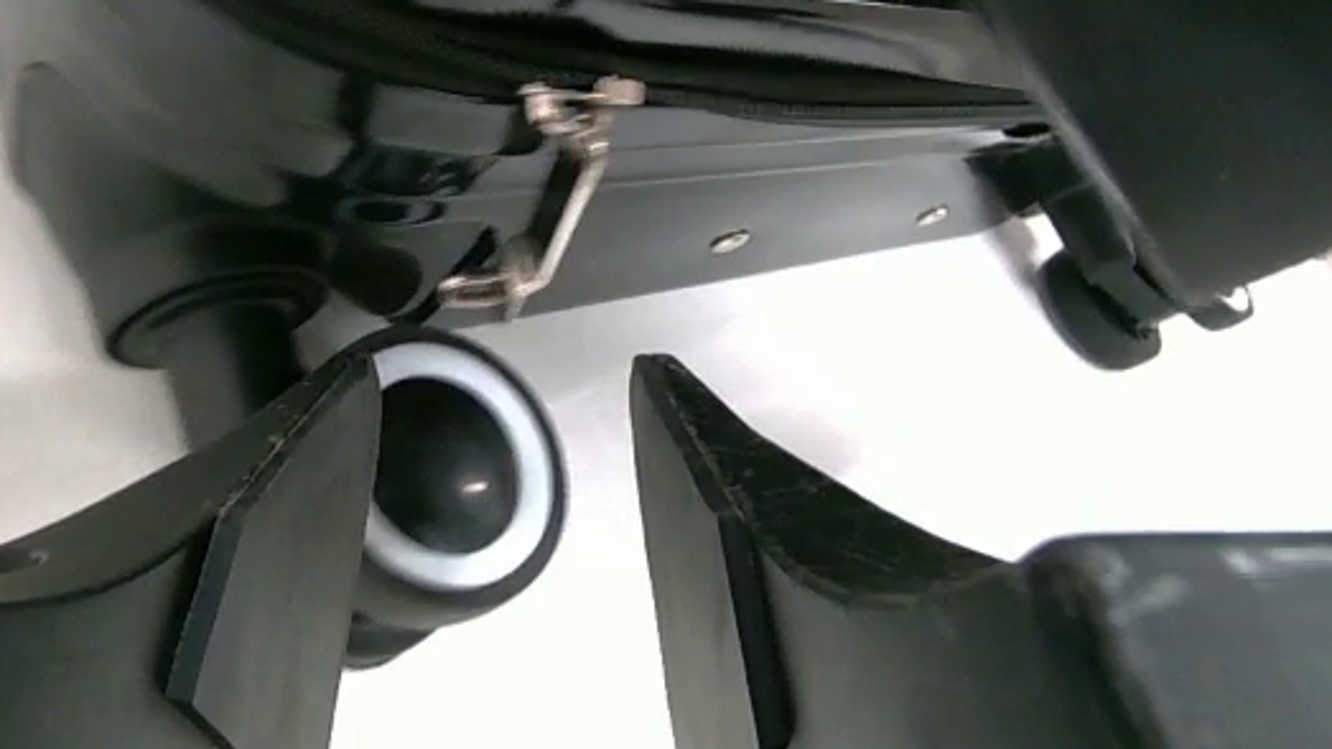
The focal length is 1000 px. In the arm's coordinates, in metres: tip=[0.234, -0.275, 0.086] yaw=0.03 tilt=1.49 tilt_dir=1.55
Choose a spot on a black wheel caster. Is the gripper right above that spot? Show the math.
Black wheel caster: at (467, 515)
Where the gripper would land: (416, 450)
Offset right in the picture ~ 0.011 m
Offset up in the picture ~ -0.010 m
Picture right, in the arm's axes = (cos(yaw), sin(yaw)) = (cos(0.03), sin(0.03)) = (1.000, 0.030)
Picture up, in the arm's axes = (-sin(yaw), cos(yaw)) = (-0.030, 1.000)
Move = offset right * picture right + offset up * picture up = 0.011 * (1.000, 0.030) + (-0.010) * (-0.030, 1.000) = (0.011, -0.010) m
Target = tip + move = (0.234, -0.275) + (0.011, -0.010) = (0.245, -0.285) m
Length of the move = sqrt(0.011**2 + (-0.010)**2) = 0.015 m
Lined up (within 0.02 m)? 0.015 < 0.02, so yes
